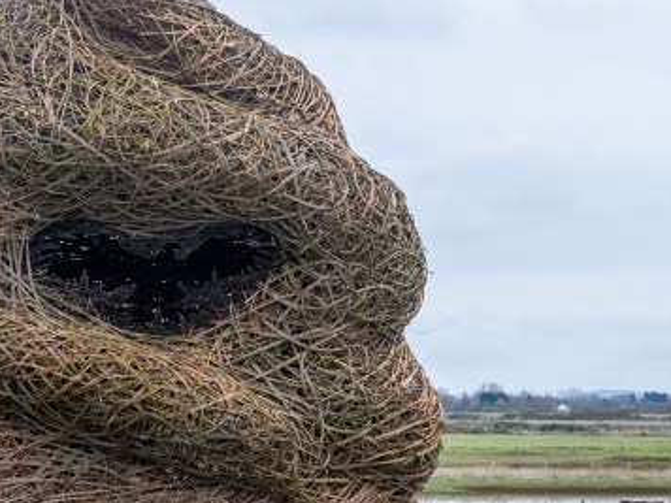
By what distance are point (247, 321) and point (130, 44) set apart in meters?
1.81

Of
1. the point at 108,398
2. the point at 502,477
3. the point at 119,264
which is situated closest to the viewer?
the point at 108,398

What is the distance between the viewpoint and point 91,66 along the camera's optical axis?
368 inches

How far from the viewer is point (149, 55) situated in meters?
9.63

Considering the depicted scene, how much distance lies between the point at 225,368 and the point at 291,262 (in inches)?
30.8

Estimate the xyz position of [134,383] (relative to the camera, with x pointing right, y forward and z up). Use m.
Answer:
(-1.05, 8.58, -0.69)

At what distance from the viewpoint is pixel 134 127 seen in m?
9.05

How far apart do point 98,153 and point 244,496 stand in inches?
80.4

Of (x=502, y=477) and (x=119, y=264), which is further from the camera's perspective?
(x=502, y=477)

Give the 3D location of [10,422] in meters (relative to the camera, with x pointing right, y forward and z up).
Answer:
(-1.74, 8.75, -0.92)

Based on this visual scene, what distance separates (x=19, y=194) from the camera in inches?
361

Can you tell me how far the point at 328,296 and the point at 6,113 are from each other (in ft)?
6.79

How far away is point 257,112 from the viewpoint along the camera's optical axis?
31.3ft

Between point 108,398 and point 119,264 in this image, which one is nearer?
point 108,398

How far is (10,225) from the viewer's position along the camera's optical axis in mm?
9105

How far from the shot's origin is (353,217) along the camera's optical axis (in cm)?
932

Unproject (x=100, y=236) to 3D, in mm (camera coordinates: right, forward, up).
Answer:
(-1435, 10061, 92)

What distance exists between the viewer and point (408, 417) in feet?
31.2

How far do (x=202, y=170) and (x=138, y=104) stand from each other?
518 mm

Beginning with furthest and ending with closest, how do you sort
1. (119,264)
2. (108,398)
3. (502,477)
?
(502,477) → (119,264) → (108,398)

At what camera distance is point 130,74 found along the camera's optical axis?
9.32 m

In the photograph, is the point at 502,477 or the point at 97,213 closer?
the point at 97,213

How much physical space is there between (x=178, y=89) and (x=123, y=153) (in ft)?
1.84
